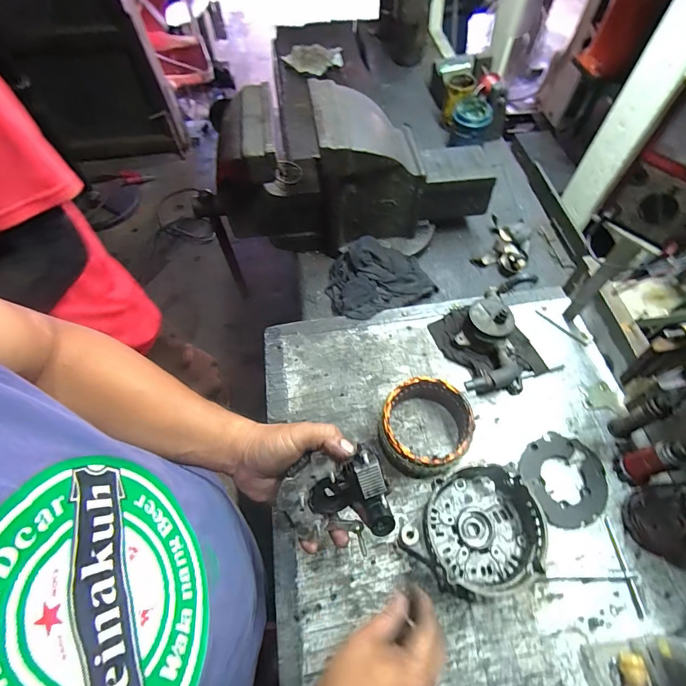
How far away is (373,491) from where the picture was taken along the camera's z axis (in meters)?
0.419

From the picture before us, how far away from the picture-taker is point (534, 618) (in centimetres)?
48.1

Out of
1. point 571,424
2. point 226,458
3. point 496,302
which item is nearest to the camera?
point 226,458

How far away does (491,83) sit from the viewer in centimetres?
98.2

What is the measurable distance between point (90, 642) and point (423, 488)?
42.0 cm

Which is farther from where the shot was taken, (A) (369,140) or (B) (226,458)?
(A) (369,140)

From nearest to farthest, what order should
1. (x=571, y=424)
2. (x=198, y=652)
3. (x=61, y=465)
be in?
1. (x=61, y=465)
2. (x=198, y=652)
3. (x=571, y=424)

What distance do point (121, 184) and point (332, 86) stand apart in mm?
1708

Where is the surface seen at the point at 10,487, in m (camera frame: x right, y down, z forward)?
(-0.177, 0.076, 0.221)

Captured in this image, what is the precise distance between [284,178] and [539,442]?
63.1cm

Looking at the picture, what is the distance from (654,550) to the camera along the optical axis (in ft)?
1.651

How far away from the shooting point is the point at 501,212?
2.937 feet

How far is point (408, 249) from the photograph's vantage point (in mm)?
798

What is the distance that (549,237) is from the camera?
0.848 meters

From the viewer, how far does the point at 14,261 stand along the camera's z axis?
0.480 meters

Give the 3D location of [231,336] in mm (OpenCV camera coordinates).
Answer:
(-499, -35, 1804)

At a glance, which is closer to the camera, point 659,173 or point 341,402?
point 659,173

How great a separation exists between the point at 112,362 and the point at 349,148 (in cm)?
43.5

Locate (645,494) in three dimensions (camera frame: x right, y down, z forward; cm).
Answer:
(40.6, 20.2, 50.2)

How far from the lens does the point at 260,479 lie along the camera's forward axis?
425 millimetres

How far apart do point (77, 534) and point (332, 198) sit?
0.598m

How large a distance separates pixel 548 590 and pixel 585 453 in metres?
0.200

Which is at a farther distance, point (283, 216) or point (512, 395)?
point (283, 216)
